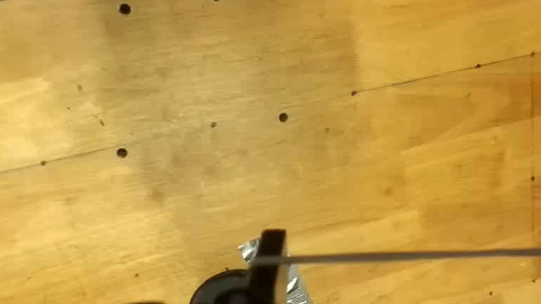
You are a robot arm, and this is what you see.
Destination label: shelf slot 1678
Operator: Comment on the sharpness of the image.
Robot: The image is somewhat soft and blurry, especially around the dark part near the bottom.
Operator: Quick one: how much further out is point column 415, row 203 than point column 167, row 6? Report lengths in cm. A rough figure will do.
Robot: 11 centimetres
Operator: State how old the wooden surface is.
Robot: Can't tell from the photo.
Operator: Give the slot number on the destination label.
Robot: The destination label gives slot number 1678.
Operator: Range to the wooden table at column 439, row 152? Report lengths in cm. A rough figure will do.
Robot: 57 centimetres
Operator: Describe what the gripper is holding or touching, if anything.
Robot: A thin grey rod-like object extends from the dark part at the bottom, but it's unclear whether the gripper is holding it.
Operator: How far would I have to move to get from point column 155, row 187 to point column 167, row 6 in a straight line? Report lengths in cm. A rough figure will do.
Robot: 17 centimetres
